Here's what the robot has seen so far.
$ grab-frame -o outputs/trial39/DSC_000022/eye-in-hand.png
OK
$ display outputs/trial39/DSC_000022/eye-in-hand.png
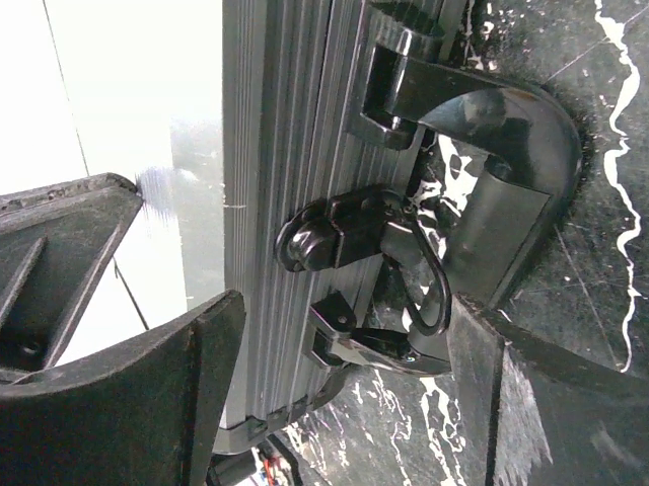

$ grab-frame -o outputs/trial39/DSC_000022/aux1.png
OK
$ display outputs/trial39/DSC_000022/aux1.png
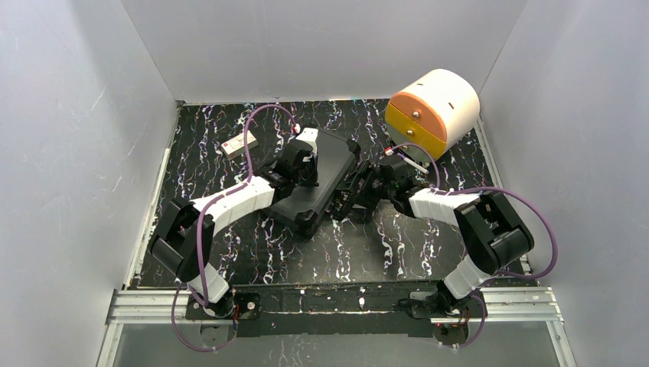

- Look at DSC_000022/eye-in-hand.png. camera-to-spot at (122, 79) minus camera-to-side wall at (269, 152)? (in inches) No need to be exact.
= 1
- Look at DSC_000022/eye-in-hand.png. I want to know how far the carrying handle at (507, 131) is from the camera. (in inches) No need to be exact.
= 5
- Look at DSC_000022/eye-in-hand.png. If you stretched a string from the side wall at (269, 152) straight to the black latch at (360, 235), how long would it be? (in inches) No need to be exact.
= 2
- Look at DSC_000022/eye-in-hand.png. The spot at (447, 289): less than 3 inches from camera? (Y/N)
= N
